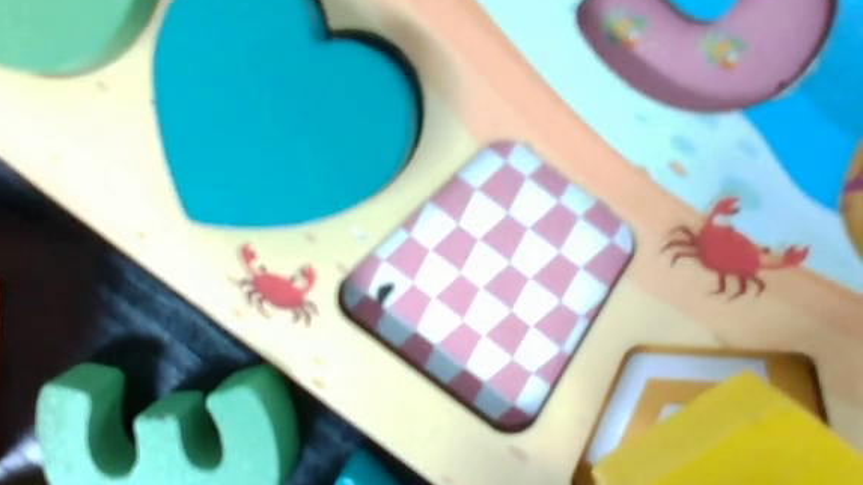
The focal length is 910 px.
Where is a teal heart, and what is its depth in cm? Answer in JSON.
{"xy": [288, 119], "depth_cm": 8.9}
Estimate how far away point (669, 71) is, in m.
0.09
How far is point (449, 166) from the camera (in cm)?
9.4
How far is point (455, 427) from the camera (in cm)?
10.5
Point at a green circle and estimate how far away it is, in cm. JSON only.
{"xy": [38, 14], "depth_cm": 8.9}
